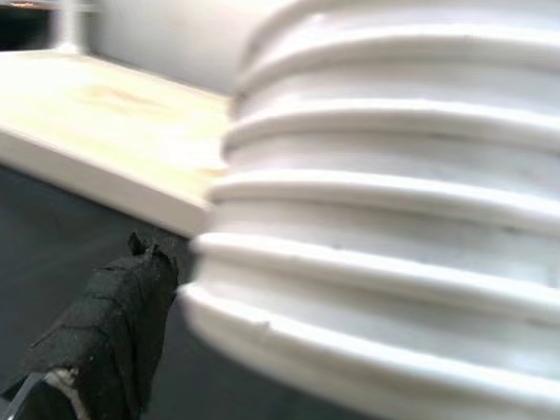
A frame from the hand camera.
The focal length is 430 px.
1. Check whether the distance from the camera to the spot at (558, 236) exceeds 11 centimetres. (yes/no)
no
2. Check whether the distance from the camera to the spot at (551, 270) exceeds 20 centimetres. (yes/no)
no
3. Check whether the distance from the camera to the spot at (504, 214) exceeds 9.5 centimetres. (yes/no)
no
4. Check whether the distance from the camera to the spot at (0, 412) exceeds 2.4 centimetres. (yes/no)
yes
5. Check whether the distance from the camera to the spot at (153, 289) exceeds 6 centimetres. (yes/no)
yes
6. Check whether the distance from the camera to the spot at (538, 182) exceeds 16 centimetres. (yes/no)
no
